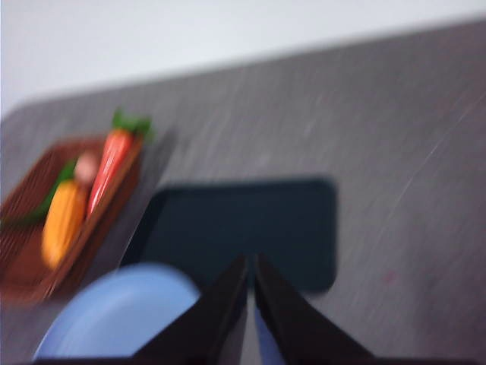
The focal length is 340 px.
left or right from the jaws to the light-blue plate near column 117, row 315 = left
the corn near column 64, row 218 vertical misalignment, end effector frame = down by 139 millimeters
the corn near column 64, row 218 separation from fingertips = 414 millimeters
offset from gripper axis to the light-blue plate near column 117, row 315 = left by 151 millimeters, down by 212 millimeters
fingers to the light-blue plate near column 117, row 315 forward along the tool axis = 207 millimeters
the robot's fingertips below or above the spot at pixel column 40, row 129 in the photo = below
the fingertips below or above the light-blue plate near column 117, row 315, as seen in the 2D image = above
